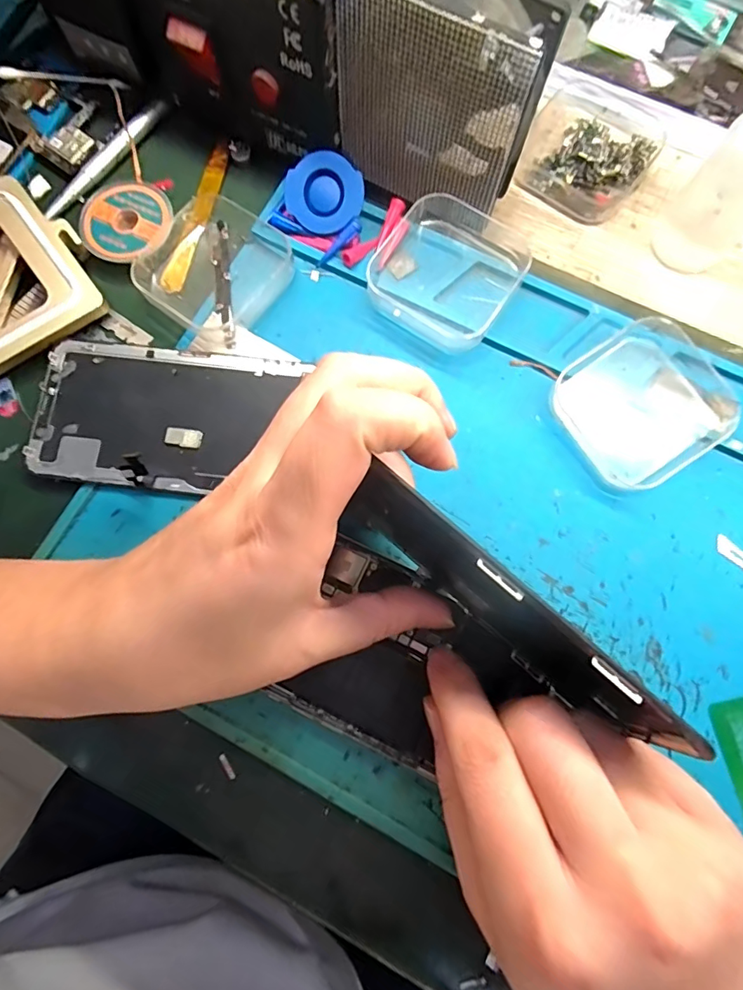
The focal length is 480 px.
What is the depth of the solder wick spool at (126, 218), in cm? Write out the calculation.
Endpoints: (79, 222), (172, 222)
True size ≈ 4.7 cm
Size in pixels = 172 - 79 = 93 px
Depth = focal length × true size / size in pixels = 480 × 4.7 / 93 = 24.3 cm
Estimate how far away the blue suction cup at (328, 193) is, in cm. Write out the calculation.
Endpoints: (324, 150), (324, 236)
True size ≈ 4.2 cm
Size in pixels = 236 - 150 = 86 px
Depth = focal length × true size / size in pixels = 480 × 4.2 / 86 = 23.4 cm
